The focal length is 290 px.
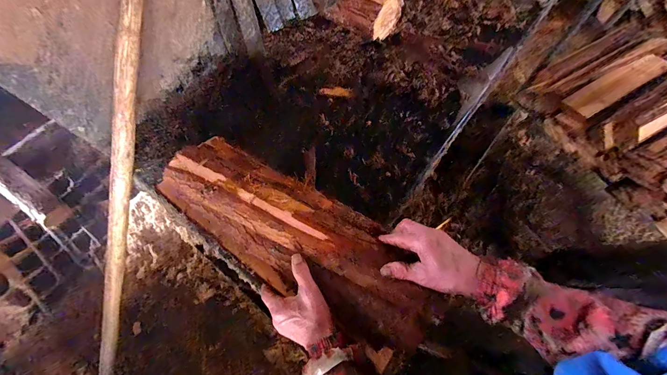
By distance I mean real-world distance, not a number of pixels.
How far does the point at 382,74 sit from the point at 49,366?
1.85 metres

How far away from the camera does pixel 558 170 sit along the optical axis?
152.1 cm

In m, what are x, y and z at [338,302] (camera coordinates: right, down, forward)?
(0.007, 0.171, 0.436)

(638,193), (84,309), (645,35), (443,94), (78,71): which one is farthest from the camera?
(645,35)

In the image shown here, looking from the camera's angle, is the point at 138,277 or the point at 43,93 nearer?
the point at 43,93

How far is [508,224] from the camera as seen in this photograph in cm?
148.2

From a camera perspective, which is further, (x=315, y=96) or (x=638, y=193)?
(x=638, y=193)

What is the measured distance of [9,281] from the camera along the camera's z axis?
133.3cm

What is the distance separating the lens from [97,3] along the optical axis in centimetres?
44.6

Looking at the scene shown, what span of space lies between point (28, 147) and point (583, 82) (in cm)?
293.2

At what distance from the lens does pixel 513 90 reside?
5.040 ft

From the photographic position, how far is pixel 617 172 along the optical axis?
1.23m

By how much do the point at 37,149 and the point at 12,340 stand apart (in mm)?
1085

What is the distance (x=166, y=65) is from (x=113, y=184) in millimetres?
256

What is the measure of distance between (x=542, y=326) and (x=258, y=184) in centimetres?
43.5

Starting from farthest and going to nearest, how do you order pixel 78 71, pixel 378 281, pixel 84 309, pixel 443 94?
1. pixel 84 309
2. pixel 443 94
3. pixel 78 71
4. pixel 378 281

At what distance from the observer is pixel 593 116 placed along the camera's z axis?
1.24 metres

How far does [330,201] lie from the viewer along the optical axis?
0.52m

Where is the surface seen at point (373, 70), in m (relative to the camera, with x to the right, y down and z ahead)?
(0.089, -0.261, 0.649)

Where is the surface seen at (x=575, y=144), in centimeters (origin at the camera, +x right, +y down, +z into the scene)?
(108.9, -19.5, 131.9)

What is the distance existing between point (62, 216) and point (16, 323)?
0.49 m

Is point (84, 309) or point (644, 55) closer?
point (644, 55)

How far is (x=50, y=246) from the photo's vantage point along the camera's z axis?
1599mm
